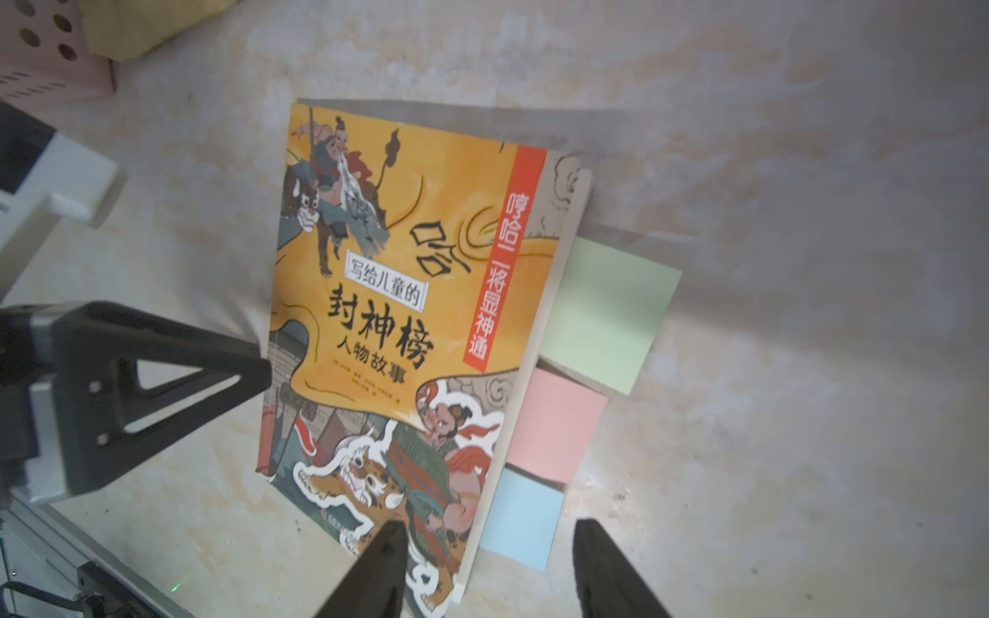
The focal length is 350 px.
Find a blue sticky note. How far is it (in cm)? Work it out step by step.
Pixel: (522, 519)
Edge pixels: (491, 507), (556, 528)
Apparent span = √((556 − 491)² + (528 − 507)²) = 68 px
True span ≈ 3.6 cm
Depth = focal length × true span ÷ apparent span = 350 × 3.6 ÷ 68 = 18.5 cm
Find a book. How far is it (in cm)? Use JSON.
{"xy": [384, 332], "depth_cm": 19.1}
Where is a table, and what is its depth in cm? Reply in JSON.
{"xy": [802, 374], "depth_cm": 13.6}
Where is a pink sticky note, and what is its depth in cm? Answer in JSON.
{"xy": [556, 428], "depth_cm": 17.4}
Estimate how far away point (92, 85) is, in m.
0.229
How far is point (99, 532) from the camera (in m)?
0.373
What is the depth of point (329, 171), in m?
0.188
